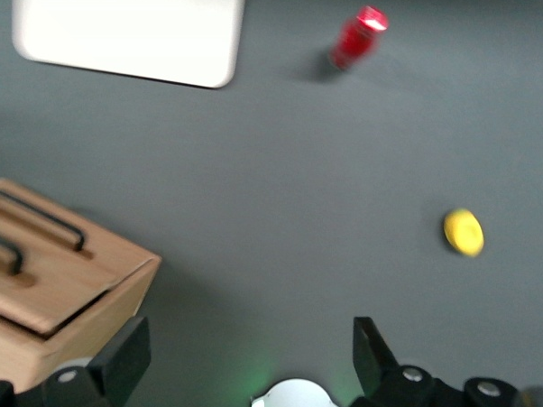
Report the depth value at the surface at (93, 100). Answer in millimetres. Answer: 622 mm
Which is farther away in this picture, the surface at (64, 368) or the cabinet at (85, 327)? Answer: the cabinet at (85, 327)
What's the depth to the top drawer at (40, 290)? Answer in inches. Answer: 15.0 in
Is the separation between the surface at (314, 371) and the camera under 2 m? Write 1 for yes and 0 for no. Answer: 1
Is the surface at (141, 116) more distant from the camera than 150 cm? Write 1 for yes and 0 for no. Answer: 0
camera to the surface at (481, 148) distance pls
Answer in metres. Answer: 0.626 m
